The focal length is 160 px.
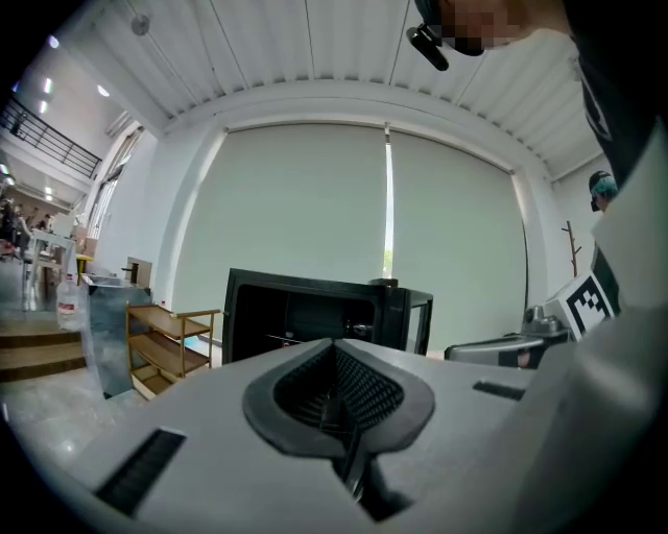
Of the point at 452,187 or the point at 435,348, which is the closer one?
the point at 435,348

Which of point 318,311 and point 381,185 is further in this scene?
point 381,185

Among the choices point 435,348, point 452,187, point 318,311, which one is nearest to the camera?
point 318,311

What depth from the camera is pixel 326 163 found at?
125.1cm

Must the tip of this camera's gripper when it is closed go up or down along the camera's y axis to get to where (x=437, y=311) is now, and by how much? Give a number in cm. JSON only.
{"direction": "down", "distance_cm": 31.0}

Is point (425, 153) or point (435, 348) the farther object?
point (425, 153)

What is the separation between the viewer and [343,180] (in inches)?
48.10

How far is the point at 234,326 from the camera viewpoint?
0.330 meters

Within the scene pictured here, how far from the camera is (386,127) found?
1283 mm

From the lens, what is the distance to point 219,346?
111.1 cm

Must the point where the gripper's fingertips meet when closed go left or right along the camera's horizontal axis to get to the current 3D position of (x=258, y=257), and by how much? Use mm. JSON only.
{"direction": "left", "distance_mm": 583}

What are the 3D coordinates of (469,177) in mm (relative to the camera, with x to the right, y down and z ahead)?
(1429, -918, 1229)

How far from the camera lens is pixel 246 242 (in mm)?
1154

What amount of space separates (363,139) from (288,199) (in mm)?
973

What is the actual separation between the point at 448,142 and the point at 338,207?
1536 mm

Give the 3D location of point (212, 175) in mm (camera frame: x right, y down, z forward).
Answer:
(-1255, -924, 1265)

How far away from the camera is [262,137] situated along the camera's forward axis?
132.4 centimetres

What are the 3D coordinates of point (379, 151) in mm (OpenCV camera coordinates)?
(432, -1068, 1270)

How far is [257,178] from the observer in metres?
1.240

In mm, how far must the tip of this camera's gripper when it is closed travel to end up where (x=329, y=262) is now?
1021

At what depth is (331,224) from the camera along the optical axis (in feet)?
3.828

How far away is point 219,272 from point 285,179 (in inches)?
37.61

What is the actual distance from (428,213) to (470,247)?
0.498 metres

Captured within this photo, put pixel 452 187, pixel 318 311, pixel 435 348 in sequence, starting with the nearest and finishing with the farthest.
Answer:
pixel 318 311 → pixel 435 348 → pixel 452 187

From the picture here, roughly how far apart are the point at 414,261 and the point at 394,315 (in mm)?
1004

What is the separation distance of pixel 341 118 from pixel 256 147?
3.040ft

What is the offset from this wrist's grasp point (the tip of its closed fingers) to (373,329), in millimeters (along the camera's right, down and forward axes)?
(75, 83, 202)
